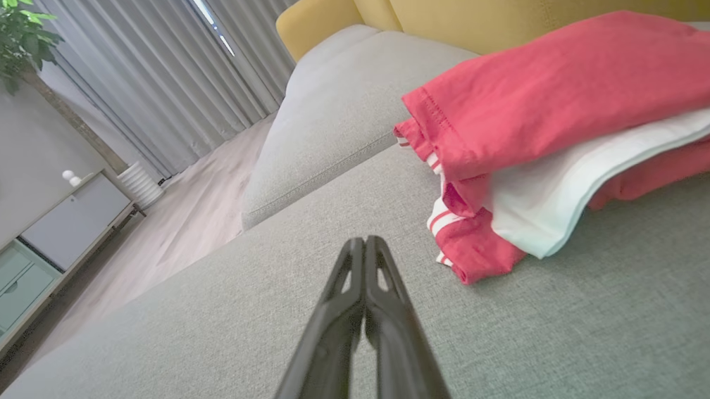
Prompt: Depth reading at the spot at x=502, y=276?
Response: About 183 mm.

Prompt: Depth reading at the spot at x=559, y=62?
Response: About 191 mm.

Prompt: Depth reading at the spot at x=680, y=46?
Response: About 177 mm.

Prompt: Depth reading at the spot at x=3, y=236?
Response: About 2148 mm.

